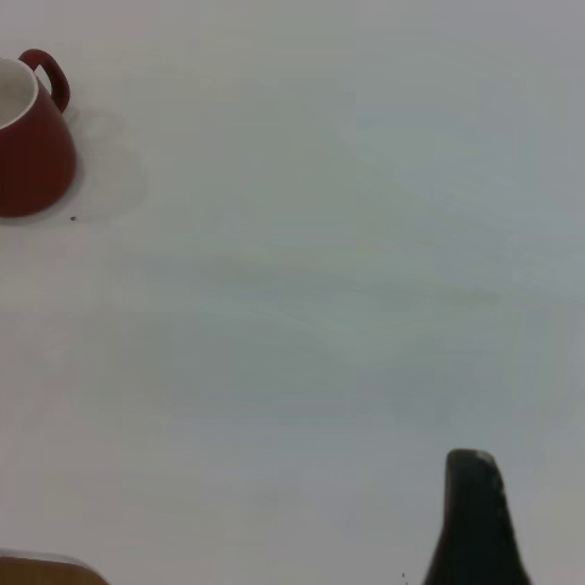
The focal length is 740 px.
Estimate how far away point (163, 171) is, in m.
0.590
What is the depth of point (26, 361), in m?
0.505
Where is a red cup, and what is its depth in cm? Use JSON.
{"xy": [21, 159], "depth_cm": 50.7}
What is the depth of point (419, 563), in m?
0.448
